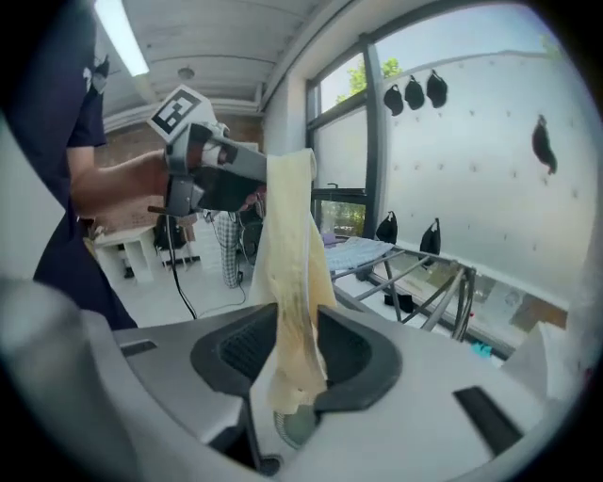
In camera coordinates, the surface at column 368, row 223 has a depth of 39.0 inches.
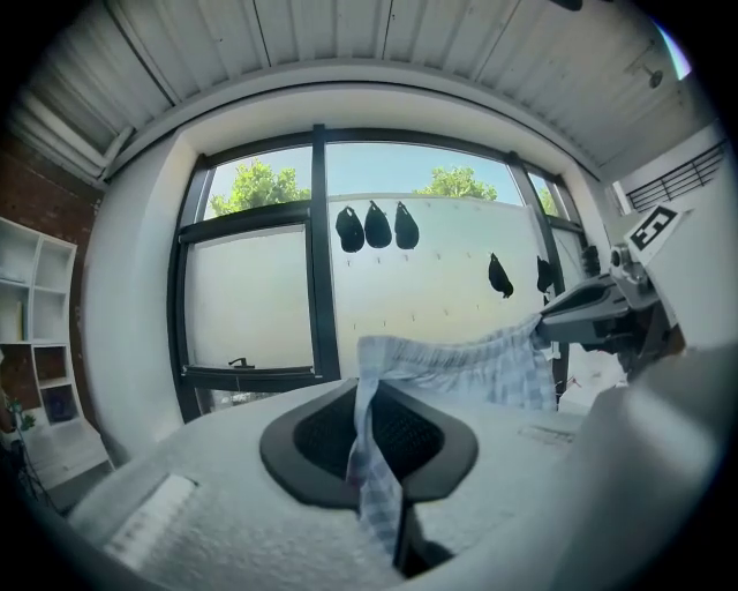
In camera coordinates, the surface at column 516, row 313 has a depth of 36.7 inches.
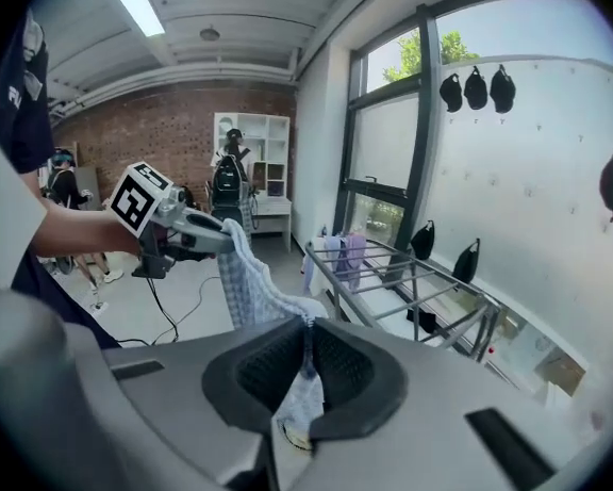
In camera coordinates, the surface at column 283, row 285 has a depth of 66.9 inches.
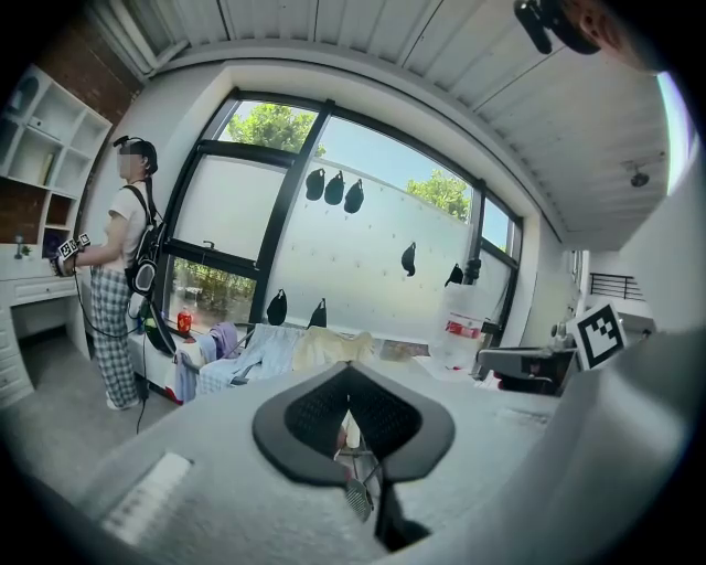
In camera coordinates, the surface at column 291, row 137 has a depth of 40.7 inches.
